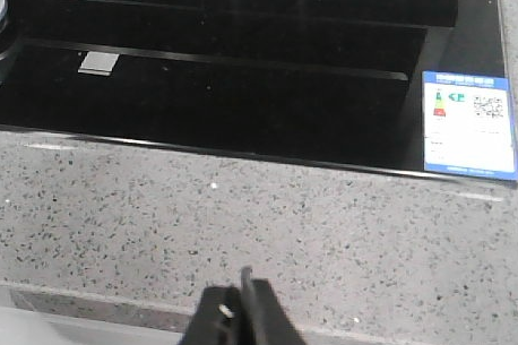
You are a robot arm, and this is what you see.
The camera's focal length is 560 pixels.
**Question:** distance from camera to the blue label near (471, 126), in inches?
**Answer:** The blue label near (471, 126) appears at a camera distance of 11.6 inches.

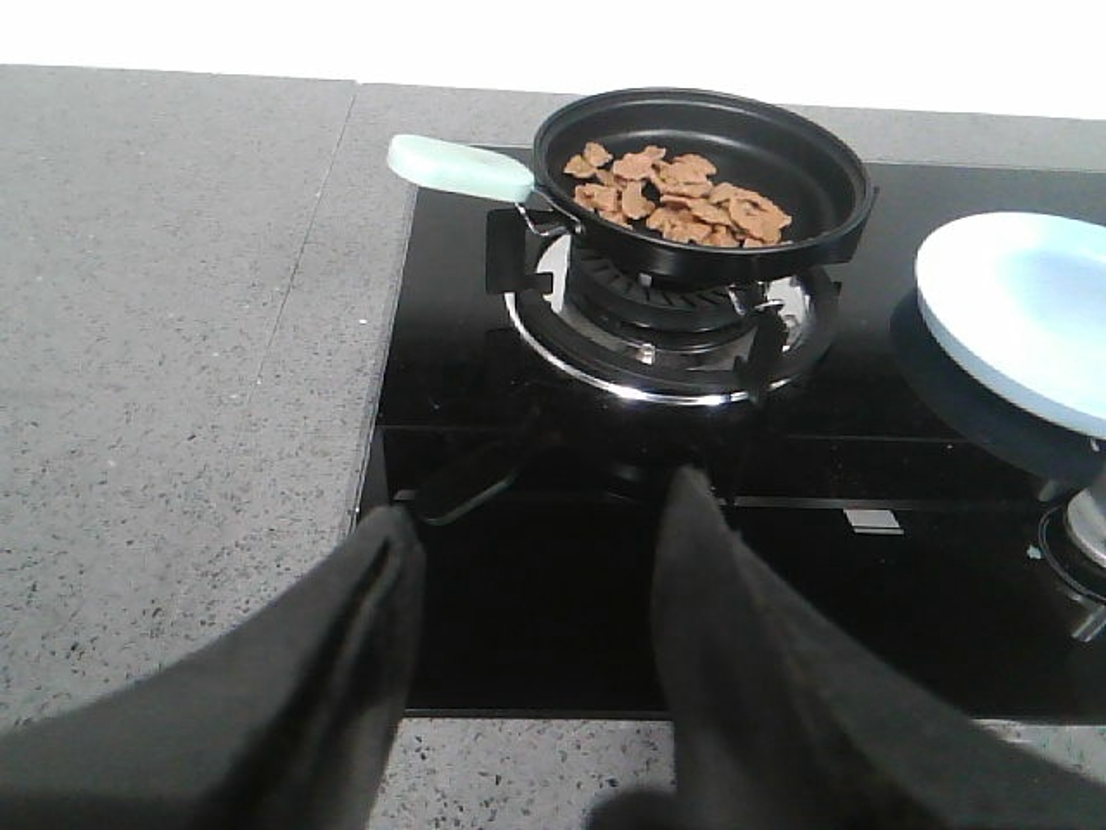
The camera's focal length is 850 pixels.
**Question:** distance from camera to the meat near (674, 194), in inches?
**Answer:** The meat near (674, 194) appears at a camera distance of 16.6 inches.

